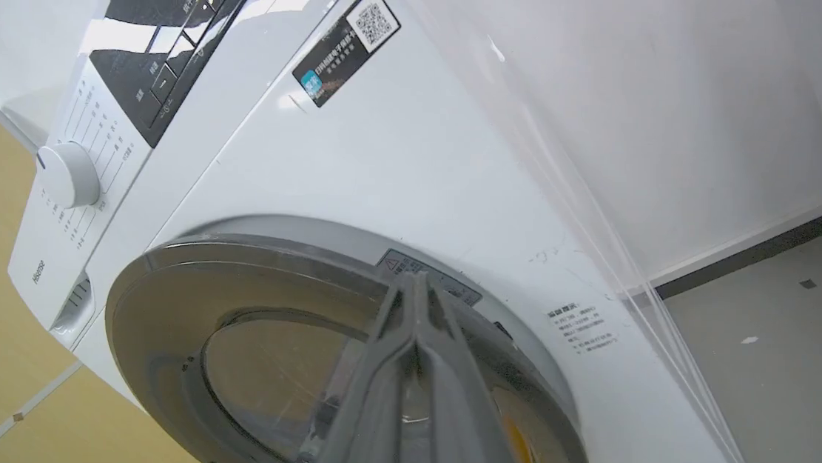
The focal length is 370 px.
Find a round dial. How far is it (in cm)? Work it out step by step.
Pixel: (69, 175)
Edges: (62, 142), (73, 206)
Size in the image = sqrt((73 - 62)**2 + (206 - 142)**2) = 65 px
Real size ~ 5.5 cm
Depth = focal length * real size / size in the image = 370 * 5.5 / 65 = 31.3 cm
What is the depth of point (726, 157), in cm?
61.4
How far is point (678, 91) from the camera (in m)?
0.578
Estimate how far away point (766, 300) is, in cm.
62.9
